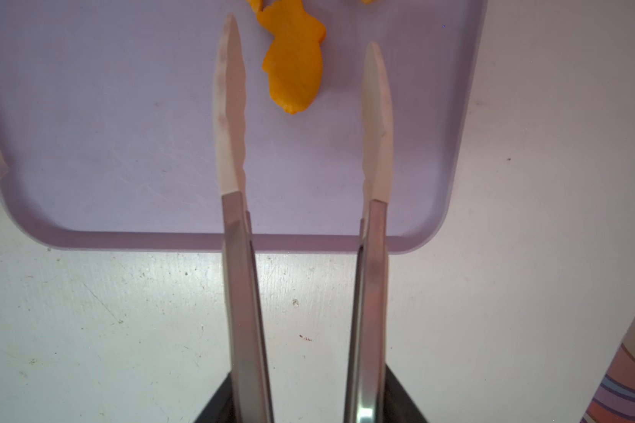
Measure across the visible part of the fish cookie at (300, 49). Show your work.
Physical size ≈ 3.5 cm
Edge pixels: (264, 58), (320, 45)
Apparent size = √((320 − 264)² + (58 − 45)²) = 57 px
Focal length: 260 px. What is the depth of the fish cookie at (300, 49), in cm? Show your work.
Distance from the camera = focal length × physical size ÷ apparent size = 260 × 3.5 ÷ 57 = 16.0 cm
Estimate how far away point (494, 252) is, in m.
0.218
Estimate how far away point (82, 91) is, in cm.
16.7
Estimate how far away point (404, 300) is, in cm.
22.9
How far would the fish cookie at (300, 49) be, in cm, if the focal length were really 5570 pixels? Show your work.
Distance from the camera = focal length × physical size ÷ apparent size = 5570 × 3.5 ÷ 57 = 342.0 cm
